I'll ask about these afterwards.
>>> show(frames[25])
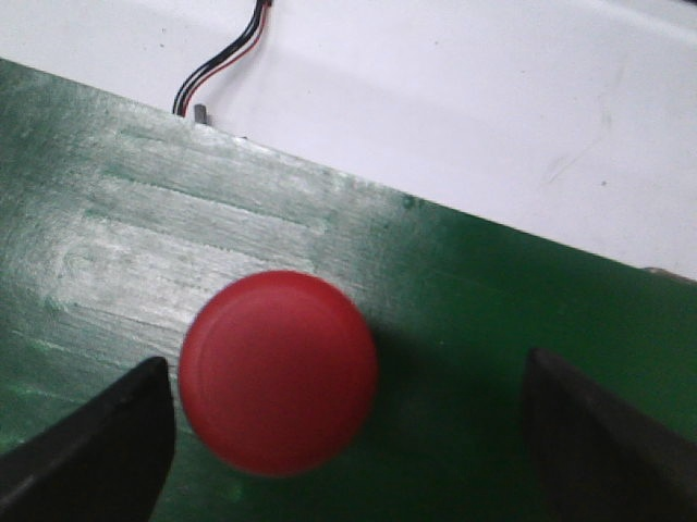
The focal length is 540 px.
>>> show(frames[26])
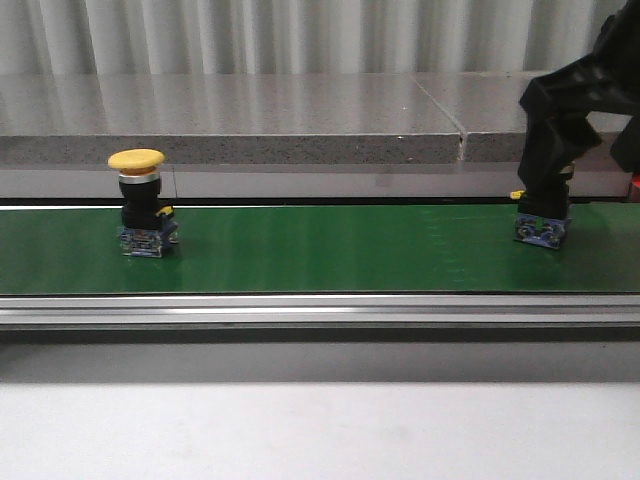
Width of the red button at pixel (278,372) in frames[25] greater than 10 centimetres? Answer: no
